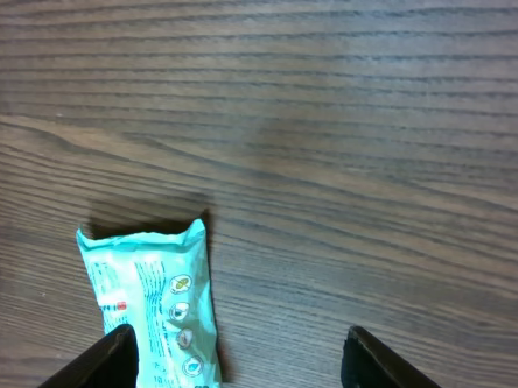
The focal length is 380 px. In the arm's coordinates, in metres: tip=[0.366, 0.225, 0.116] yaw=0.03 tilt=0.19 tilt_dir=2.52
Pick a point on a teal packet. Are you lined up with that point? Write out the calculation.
Teal packet: pixel (146, 267)
Spot straight below the gripper: (272, 203)
Gap right in the image ≈ -0.066 m
Gap up in the image ≈ -0.033 m
Image right, in the arm's axes = (cos(yaw), sin(yaw)) = (cos(0.03), sin(0.03)) = (1.000, 0.030)
Image up, in the arm's axes = (-sin(yaw), cos(yaw)) = (-0.030, 1.000)
Move = gap right · image right + gap up · image up = -0.066 · (1.000, 0.030) + (-0.033) · (-0.030, 1.000) = (-0.065, -0.035) m
Target = tip + move = (0.366, 0.225) + (-0.065, -0.035) = (0.301, 0.190) m
Length of the move = √((-0.065)² + (-0.035)²) = 0.074 m
Lined up (within 0.02 m)? 0.074 ≥ 0.02, so no
